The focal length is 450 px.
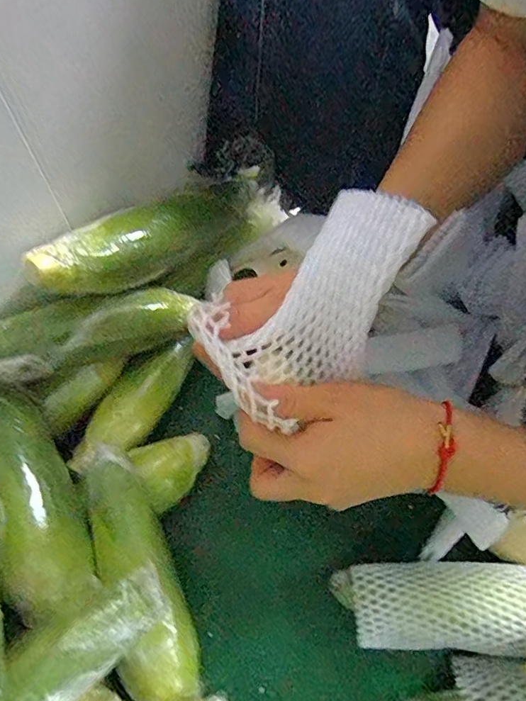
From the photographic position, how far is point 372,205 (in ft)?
0.76

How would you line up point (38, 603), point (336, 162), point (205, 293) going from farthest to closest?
point (205, 293) > point (336, 162) > point (38, 603)

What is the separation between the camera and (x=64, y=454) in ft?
1.39

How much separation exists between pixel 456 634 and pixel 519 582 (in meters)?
0.07

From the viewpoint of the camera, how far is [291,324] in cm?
25.4

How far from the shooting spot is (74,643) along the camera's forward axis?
0.26m

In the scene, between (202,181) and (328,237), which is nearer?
(328,237)

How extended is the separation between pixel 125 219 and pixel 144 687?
14.82 inches

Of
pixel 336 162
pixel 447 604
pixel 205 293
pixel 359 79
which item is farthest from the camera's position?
pixel 205 293

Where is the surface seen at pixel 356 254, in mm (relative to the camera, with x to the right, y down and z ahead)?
(47, -48, 230)

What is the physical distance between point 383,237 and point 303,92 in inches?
9.40

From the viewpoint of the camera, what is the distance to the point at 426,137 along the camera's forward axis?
1.044 ft

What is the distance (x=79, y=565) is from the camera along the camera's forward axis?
1.075ft

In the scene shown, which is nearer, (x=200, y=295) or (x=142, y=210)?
(x=142, y=210)

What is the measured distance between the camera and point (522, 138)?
32.0 cm

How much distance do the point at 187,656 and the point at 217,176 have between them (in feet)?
1.36

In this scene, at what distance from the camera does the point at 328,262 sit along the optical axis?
9.46 inches

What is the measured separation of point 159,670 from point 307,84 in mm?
481

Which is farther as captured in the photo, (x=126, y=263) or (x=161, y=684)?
(x=126, y=263)

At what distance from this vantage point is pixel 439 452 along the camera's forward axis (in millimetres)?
237

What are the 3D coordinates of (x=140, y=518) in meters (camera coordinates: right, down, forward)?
(-0.100, 0.138, 0.361)

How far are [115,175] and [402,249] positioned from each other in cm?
30.2

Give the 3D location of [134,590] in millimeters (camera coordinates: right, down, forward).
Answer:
(-84, 157, 286)
